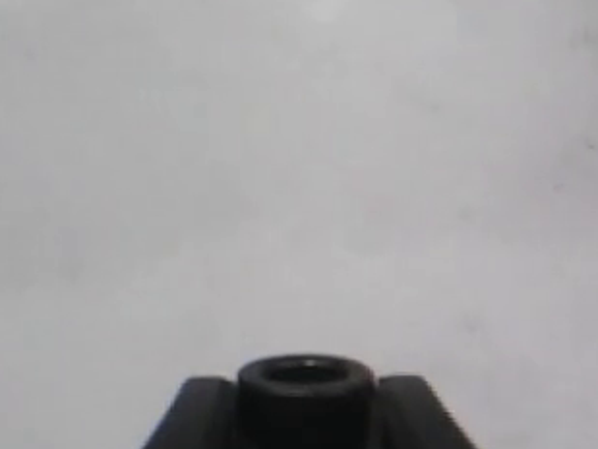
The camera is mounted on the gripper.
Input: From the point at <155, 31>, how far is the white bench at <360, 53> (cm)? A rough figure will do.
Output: ~6 cm
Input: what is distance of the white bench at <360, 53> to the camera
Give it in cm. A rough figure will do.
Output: 27 cm, roughly.
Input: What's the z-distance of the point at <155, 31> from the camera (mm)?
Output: The depth is 273 mm.
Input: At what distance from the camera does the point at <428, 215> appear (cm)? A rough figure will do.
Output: 24 cm or so.
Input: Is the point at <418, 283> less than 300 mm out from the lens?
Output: yes
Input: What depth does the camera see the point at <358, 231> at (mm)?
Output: 236 mm.
